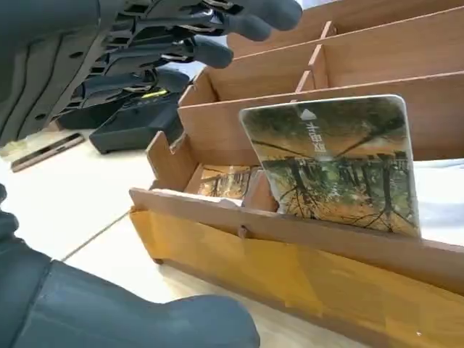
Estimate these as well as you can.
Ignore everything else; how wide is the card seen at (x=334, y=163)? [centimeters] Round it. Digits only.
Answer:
5
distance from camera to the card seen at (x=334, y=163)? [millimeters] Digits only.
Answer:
107
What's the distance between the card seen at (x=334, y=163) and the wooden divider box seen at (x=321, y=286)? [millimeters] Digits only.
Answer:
70
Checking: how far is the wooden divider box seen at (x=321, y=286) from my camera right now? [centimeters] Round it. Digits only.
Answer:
15
